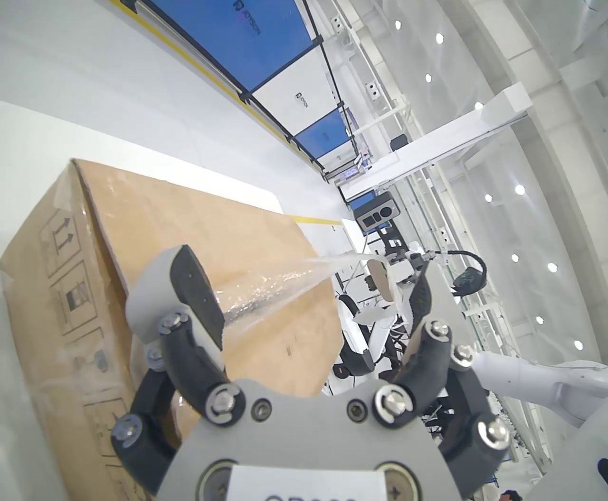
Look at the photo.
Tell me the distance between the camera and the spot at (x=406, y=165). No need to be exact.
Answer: 6.9 meters
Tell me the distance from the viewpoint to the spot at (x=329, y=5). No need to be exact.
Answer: 6.0 meters
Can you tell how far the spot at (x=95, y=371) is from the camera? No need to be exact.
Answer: 0.1 meters
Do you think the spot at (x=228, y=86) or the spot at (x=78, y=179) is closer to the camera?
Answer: The spot at (x=78, y=179)
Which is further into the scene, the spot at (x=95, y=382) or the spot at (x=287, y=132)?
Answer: The spot at (x=287, y=132)
